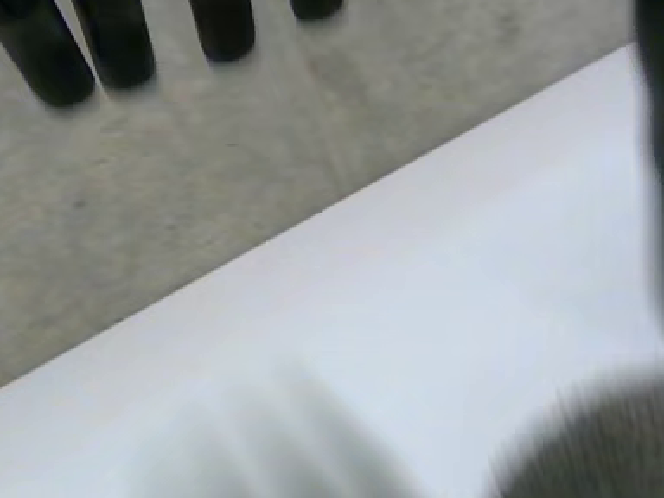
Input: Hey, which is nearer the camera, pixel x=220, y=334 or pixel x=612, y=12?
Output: pixel x=220, y=334
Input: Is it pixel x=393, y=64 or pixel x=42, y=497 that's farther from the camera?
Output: pixel x=393, y=64
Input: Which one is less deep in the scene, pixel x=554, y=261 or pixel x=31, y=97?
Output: pixel x=554, y=261
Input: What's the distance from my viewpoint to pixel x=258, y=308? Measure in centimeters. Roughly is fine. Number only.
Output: 46
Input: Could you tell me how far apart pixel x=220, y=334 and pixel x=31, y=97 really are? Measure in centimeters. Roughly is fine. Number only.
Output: 23
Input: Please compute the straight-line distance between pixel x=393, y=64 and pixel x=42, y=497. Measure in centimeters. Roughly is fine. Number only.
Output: 44
